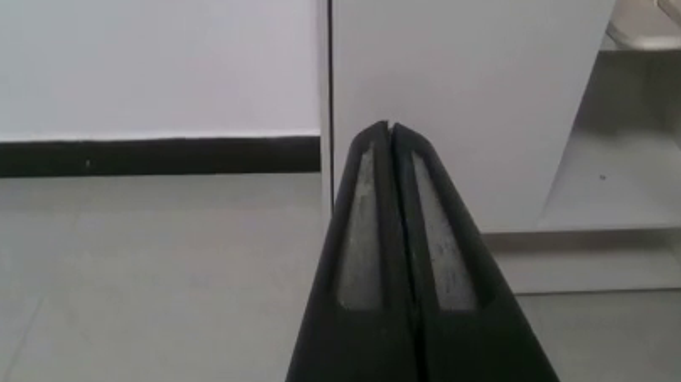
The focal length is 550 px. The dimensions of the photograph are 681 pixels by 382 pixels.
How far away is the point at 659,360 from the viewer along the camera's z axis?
755 mm

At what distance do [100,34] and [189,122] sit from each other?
0.191m

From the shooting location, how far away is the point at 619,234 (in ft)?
2.799

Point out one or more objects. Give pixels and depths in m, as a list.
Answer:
- closed door [484, 24]: 0.508 m

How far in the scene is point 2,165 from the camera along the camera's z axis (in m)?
0.925

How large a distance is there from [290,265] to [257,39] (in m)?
0.346

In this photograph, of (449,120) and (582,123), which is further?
(582,123)

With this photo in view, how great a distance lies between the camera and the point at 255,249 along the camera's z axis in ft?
2.807

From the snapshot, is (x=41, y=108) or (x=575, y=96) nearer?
(x=575, y=96)

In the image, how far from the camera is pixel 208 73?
0.848 meters

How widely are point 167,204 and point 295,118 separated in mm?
256

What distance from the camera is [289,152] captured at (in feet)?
3.086

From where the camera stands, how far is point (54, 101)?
866mm

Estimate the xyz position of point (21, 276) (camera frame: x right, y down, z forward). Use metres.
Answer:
(-0.479, 0.128, 0.815)

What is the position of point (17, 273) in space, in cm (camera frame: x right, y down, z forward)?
(-48.7, 12.4, 81.9)

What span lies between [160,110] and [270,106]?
0.586 ft

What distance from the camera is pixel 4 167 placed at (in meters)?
0.928
